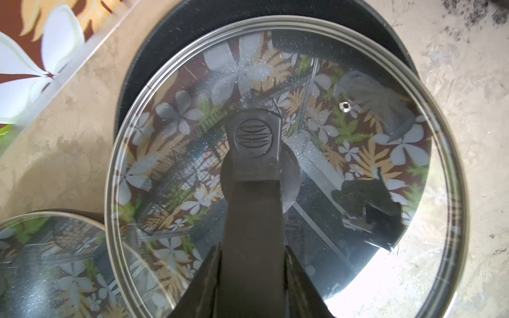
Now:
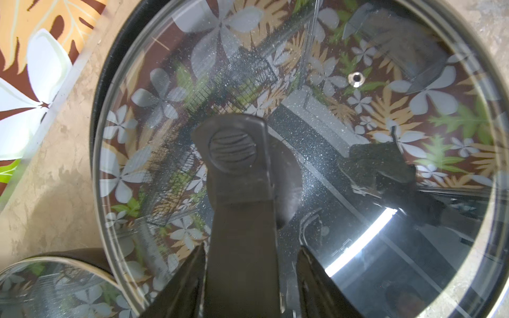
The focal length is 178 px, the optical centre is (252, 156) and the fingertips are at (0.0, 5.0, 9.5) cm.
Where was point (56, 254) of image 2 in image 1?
[59, 209]
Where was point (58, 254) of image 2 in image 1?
[62, 210]
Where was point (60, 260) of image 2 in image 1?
[64, 214]
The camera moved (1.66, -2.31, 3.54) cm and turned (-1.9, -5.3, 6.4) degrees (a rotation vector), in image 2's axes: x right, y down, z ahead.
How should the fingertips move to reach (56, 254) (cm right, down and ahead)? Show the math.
Same point in image 1: (59, 209)
Lens distortion: small
Without the rotation = (59, 209) rotated by (1.9, 5.3, -6.4) degrees = (99, 217)
Parallax in x = 99 - 56 = 43 px
Pixels from centre = 99 - 252 = -153 px
Depth = (focal length * move right - pixels from centre * move ahead) / parallax = (178 * 1.66 - (-153) * 3.54) / 43 = (295.48 - (-541.62)) / 43 = 837.1 / 43 = 19.5 cm
Right of the camera ~ -21.6 cm
Down from the camera ~ 10.1 cm
Offset = (right, down, depth) - fingertips = (-21.6, 10.1, 19.5) - (0.0, 5.0, 9.5) = (-21.6, 5.1, 10.0) cm
Between the fingers? no
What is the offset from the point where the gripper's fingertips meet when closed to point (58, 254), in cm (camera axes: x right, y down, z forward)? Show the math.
Same point in image 1: (62, 210)
Lens distortion: small
Without the rotation = (62, 210) rotated by (1.9, 5.3, -6.4) degrees = (102, 217)
Parallax in x = 102 - 58 = 44 px
Pixels from centre = 102 - 252 = -150 px
Depth = (focal length * move right - pixels from centre * move ahead) / parallax = (178 * 1.66 - (-150) * 3.54) / 44 = (295.48 - (-531)) / 44 = 826.48 / 44 = 18.8 cm
Right of the camera ~ -20.5 cm
Down from the camera ~ 9.8 cm
Offset = (right, down, depth) - fingertips = (-20.5, 9.8, 18.8) - (0.0, 5.0, 9.5) = (-20.5, 4.8, 9.3) cm
Between the fingers? no
